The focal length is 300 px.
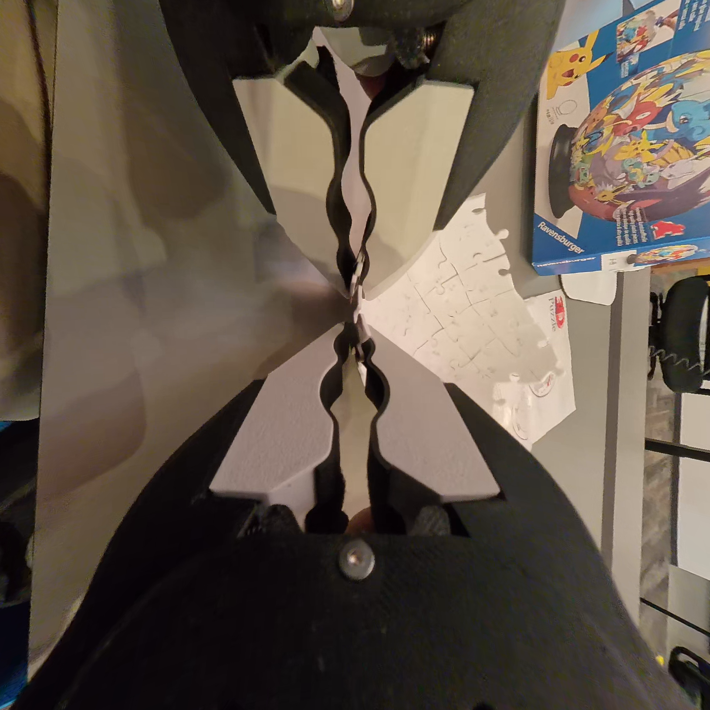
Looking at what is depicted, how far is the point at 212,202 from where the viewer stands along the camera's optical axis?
0.142 m

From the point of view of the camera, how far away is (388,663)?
0.039m

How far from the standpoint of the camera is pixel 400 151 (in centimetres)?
8.7

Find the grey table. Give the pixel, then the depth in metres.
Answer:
(588, 345), 0.383 metres

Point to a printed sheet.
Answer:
(545, 388)

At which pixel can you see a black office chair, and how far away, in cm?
(687, 338), 127.6 cm

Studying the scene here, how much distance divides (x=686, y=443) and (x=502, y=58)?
4.821 meters

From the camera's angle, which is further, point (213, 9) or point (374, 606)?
point (213, 9)

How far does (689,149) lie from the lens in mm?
216

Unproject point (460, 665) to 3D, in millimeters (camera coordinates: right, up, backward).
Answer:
(14, -41, -39)

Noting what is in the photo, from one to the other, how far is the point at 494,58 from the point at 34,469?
0.669m

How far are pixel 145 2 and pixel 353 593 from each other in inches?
8.70

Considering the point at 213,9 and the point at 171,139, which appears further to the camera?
the point at 171,139

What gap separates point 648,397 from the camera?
2776 millimetres

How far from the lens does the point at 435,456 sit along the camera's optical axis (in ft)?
0.235

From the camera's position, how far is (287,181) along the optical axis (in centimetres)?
10.1

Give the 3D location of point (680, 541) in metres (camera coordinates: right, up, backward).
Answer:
(3.557, -2.042, -3.254)

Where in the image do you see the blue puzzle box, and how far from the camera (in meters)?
[634, 134], 0.235 meters

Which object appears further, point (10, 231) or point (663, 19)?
point (663, 19)

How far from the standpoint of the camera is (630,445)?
1.583 feet

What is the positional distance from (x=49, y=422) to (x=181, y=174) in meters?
0.115
